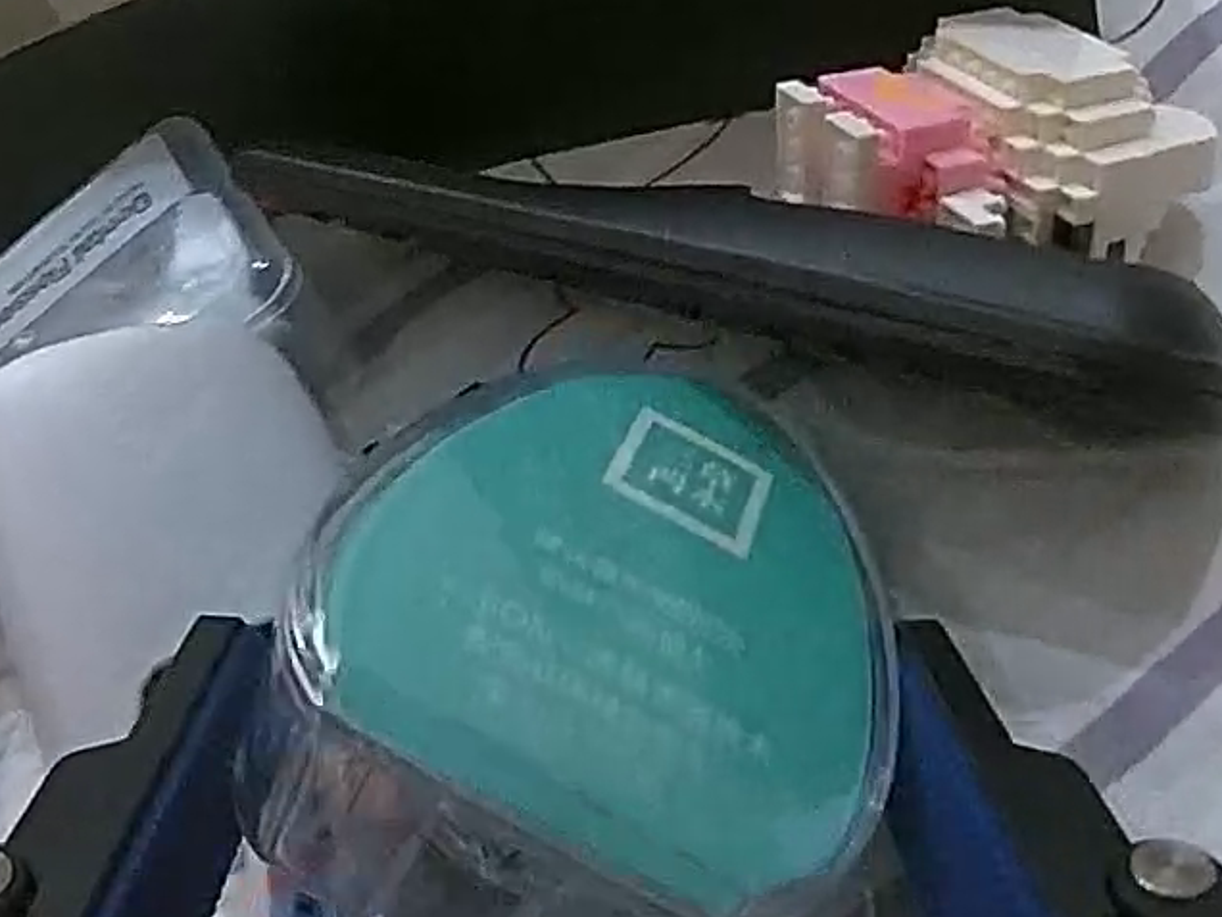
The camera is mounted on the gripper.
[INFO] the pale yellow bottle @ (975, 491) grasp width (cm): not in the image
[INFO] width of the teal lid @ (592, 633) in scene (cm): 5.1
